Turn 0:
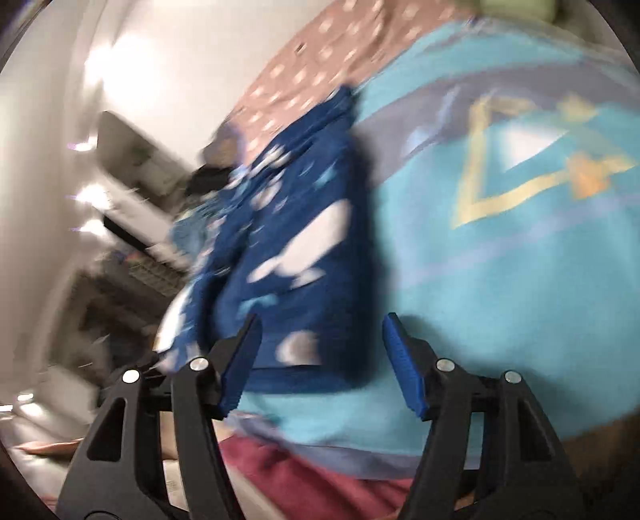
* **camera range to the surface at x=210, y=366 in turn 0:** 3 in
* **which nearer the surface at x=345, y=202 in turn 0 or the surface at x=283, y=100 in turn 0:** the surface at x=345, y=202 in turn 0
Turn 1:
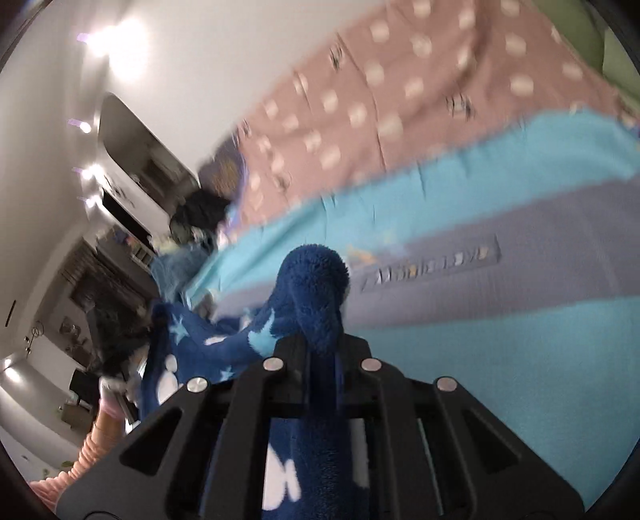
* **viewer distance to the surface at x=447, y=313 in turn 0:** 4 in
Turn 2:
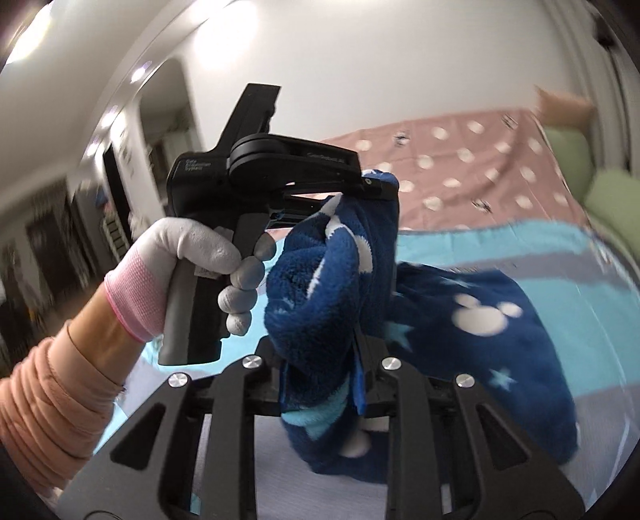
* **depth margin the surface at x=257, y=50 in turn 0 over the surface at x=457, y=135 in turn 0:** 38 in
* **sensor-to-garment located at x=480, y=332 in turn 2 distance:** 8 in
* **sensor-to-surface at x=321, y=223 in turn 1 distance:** 24 in
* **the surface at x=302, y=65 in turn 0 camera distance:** 41 in
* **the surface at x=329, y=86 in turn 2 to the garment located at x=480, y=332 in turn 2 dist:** 57 in
